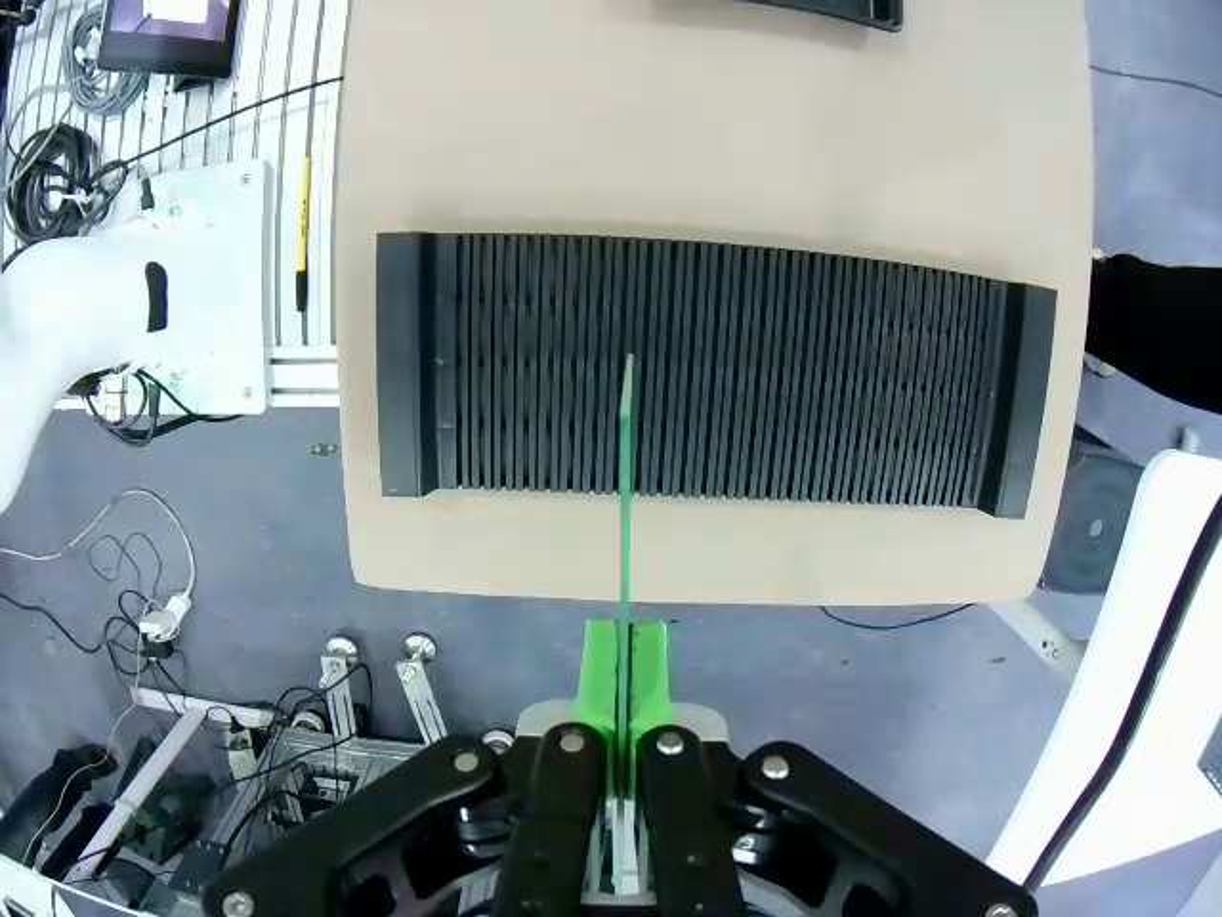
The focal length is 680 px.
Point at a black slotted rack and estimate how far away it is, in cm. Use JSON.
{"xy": [802, 383], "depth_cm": 46.1}
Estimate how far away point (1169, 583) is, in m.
0.55
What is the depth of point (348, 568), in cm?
149.0
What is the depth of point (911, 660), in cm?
157.9
